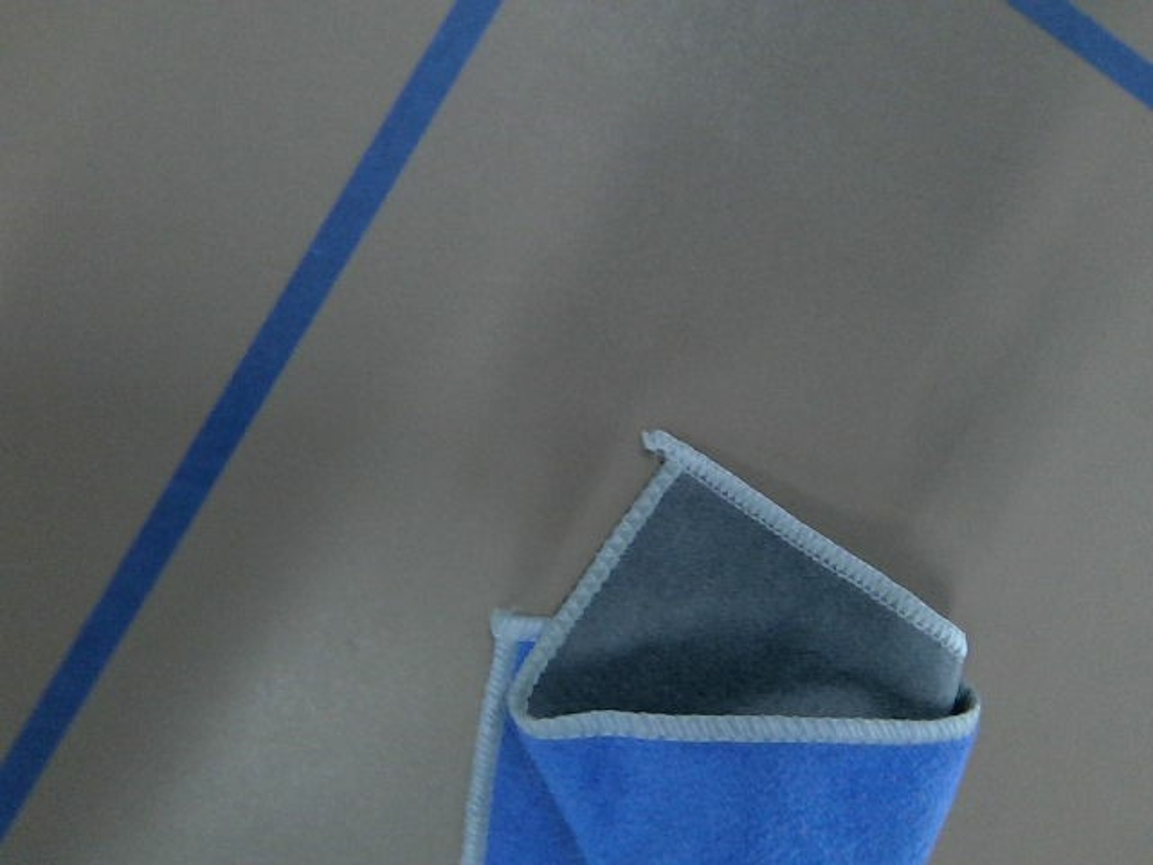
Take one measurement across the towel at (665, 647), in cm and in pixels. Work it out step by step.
True size ≈ 12.2 cm
Opposite edges: (496, 647), (964, 647)
Apparent size = 964 − 496 = 468 px
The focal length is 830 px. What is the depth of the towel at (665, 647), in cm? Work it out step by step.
Distance from the camera = focal length × true size ÷ apparent size = 830 × 12.2 ÷ 468 = 21.6 cm
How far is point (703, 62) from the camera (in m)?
0.22
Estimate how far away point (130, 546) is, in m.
0.22
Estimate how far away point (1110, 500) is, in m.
0.24
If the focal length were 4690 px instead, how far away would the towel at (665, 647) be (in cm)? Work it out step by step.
Distance from the camera = focal length × true size ÷ apparent size = 4690 × 12.2 ÷ 468 = 122.3 cm
